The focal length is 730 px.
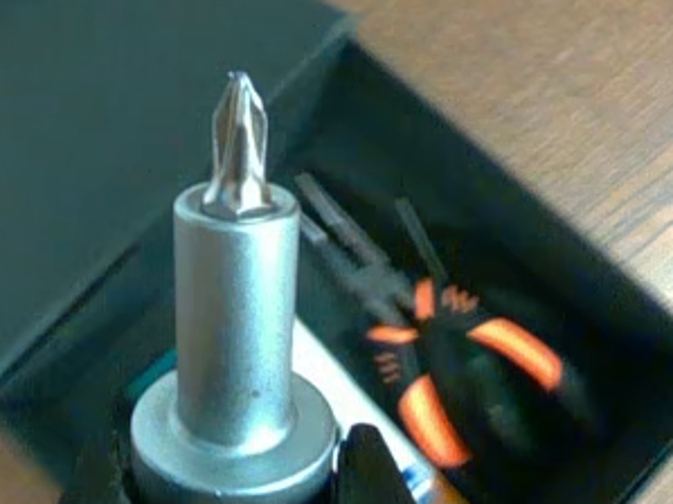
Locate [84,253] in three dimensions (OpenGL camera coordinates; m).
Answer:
(-0.091, 0.000, -0.256)

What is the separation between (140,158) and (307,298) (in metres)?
0.11

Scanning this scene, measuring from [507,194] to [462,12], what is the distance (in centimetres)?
12.7

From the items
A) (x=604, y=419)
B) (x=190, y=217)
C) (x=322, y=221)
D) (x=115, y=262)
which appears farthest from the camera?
(x=322, y=221)

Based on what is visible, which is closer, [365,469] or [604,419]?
[365,469]

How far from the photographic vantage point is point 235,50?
0.28 meters

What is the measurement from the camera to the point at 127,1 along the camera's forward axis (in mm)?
320

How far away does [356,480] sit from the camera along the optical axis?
0.08m

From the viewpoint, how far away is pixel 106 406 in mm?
324

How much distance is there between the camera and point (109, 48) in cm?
30.6

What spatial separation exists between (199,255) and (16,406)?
247 millimetres

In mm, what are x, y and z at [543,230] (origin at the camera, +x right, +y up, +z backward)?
(78, 9, -291)

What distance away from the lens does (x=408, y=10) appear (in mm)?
369

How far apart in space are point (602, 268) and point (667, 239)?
0.313ft

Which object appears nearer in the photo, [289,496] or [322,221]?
[289,496]

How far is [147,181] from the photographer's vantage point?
26.2 centimetres

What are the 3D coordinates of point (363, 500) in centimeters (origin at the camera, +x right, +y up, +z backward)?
(0.2, -2.4, -7.3)

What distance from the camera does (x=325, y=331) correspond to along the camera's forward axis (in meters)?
0.34

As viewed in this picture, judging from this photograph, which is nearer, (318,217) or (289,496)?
(289,496)

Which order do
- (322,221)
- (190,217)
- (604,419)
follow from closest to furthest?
(190,217), (604,419), (322,221)

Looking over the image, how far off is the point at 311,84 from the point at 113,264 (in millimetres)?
105

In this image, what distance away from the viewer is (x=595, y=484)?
27.7 centimetres
